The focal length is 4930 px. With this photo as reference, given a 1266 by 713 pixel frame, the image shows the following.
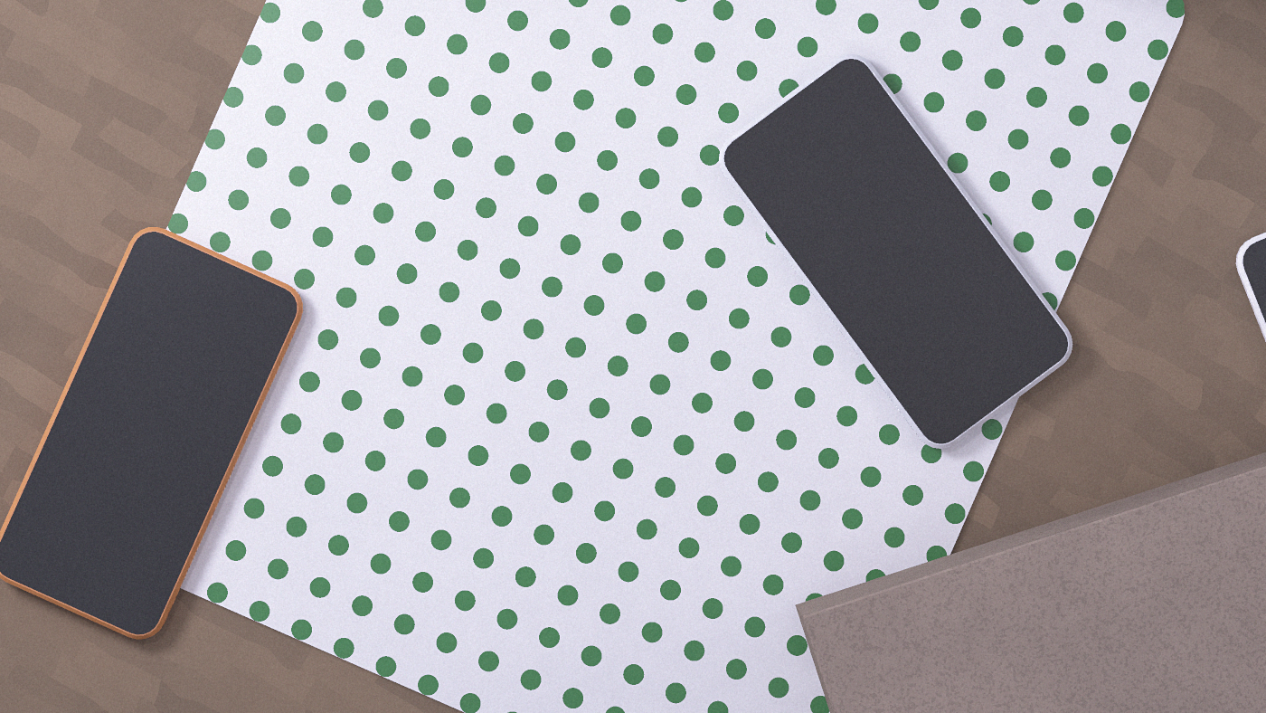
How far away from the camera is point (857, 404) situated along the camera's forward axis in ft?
6.59

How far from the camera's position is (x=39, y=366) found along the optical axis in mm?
2011

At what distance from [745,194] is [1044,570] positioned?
8.08 inches

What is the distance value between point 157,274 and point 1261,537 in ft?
1.50

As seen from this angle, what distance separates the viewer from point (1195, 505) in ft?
6.30

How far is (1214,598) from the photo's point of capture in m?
1.92

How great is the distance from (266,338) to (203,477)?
6.2 centimetres

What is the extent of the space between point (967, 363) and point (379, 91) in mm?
264

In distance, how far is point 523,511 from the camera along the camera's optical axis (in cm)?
201.0

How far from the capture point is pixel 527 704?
2010mm

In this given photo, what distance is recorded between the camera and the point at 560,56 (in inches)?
79.13

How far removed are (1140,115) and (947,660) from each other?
25.0 cm

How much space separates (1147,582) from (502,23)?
0.35 m

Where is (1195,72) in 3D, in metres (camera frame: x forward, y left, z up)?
(2.011, -0.230, 0.116)

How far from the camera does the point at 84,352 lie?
2002mm

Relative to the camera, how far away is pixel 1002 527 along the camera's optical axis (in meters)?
2.01

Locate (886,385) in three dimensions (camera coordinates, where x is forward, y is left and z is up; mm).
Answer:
(2002, -103, -12)

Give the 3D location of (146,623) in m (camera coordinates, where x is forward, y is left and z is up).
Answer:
(2.002, 0.197, -0.108)
